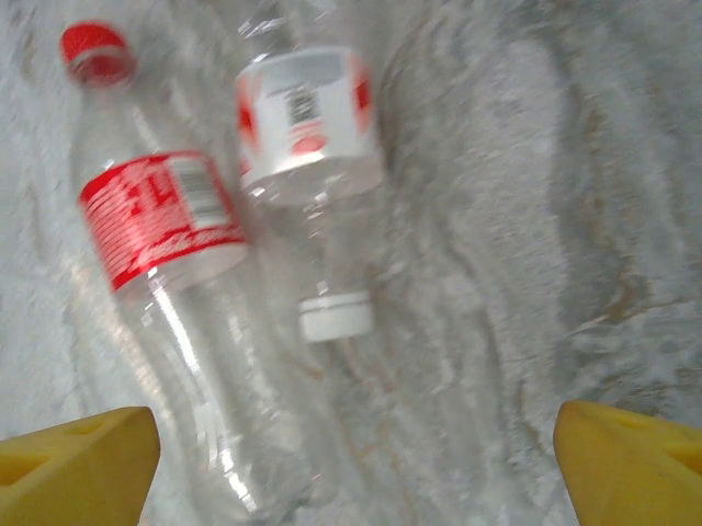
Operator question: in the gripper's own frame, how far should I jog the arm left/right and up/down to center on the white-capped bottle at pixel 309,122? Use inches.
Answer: 0.7in to the left and 2.0in up
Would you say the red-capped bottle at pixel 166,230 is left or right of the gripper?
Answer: left
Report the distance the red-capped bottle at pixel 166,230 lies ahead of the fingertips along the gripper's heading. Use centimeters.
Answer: 9.0cm
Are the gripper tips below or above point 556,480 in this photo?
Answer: above
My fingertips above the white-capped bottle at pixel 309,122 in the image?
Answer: no
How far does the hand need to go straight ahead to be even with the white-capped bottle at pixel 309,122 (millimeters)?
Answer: 113mm
